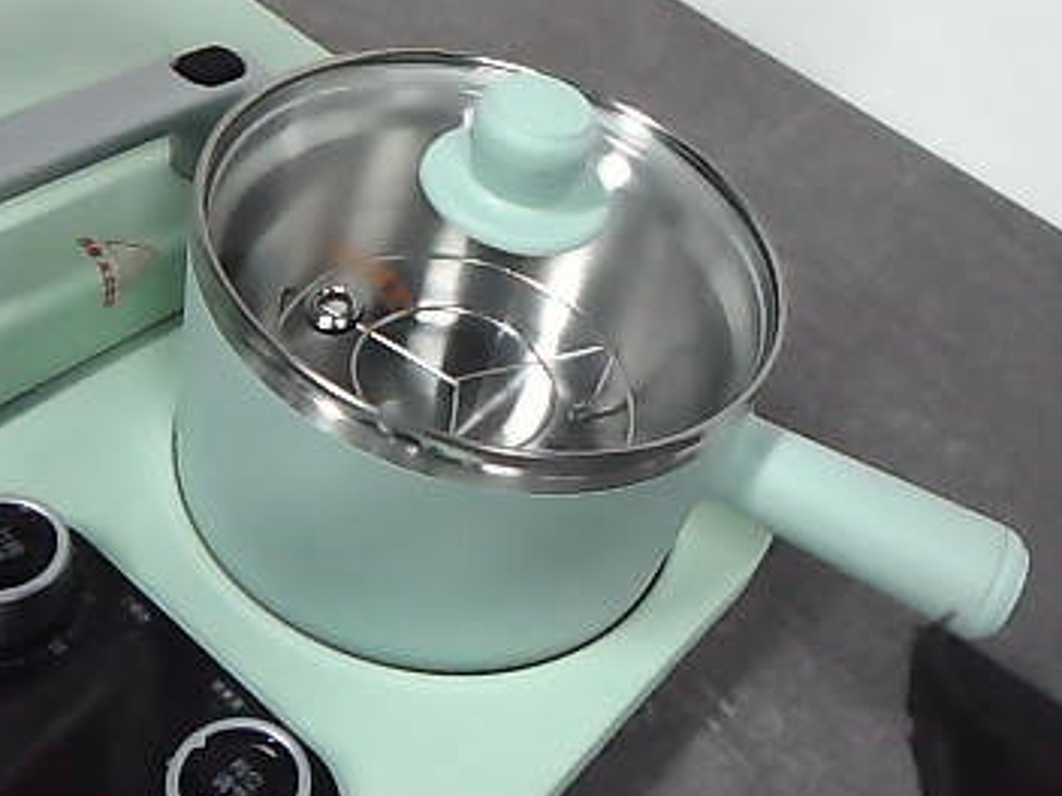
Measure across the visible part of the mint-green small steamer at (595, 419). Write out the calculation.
Physical span ≈ 14.7 cm
Edge pixels: (571, 90), (610, 625)
Span in the image = √((610 − 571)² + (625 − 90)²) = 536 px
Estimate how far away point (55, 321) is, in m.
0.39
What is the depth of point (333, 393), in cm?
30.5
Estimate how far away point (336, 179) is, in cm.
39.0
